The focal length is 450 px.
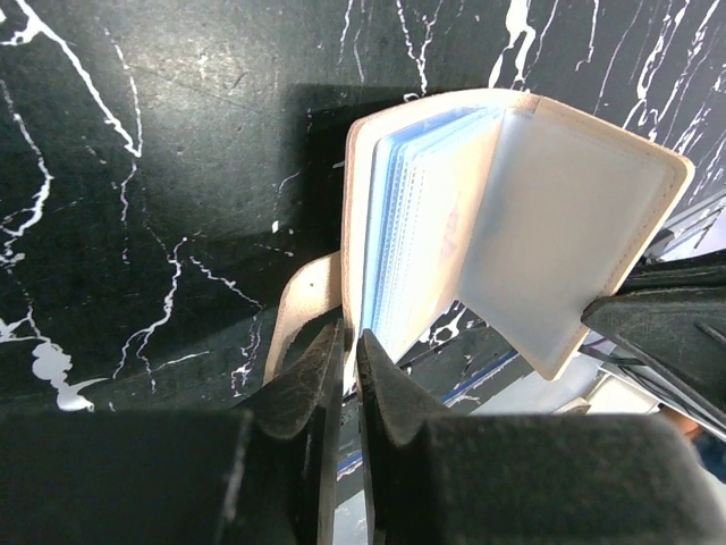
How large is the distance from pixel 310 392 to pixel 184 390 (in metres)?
0.083

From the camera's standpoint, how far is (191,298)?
132mm

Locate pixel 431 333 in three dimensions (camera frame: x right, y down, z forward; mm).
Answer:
(43, 32, 250)

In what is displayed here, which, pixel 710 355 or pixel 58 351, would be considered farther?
pixel 710 355

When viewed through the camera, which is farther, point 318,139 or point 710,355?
point 710,355

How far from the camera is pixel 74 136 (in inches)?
3.58

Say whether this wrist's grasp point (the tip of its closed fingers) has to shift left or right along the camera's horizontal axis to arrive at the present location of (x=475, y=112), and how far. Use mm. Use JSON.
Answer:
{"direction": "right", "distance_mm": 43}

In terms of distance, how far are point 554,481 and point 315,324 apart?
0.491ft

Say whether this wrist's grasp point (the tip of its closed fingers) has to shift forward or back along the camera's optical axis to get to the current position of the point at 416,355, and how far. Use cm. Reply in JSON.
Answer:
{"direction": "forward", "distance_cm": 10.7}

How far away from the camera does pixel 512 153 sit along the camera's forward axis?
0.553 ft

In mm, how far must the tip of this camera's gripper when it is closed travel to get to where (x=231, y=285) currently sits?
41

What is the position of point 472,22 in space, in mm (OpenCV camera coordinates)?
(38, -81, 141)

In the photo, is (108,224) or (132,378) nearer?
(108,224)

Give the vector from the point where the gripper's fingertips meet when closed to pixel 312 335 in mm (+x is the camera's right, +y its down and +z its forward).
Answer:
(-15, 5, 31)

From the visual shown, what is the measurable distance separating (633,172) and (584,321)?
56 millimetres

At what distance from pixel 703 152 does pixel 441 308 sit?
36.1 cm

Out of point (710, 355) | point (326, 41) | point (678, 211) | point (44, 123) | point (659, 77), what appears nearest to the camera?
point (44, 123)

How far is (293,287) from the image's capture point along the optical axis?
0.441 feet

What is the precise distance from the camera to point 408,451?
4.3cm

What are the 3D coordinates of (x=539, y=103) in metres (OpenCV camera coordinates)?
(0.064, -0.060, 0.154)

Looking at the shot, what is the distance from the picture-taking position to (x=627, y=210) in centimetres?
14.6

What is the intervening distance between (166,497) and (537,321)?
18.5cm

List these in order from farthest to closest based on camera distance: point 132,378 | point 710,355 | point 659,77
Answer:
point 659,77
point 710,355
point 132,378

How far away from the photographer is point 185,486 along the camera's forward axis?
0.030 metres

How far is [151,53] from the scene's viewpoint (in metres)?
0.091

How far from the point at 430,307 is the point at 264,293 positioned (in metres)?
0.079

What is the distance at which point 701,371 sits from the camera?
0.163 metres
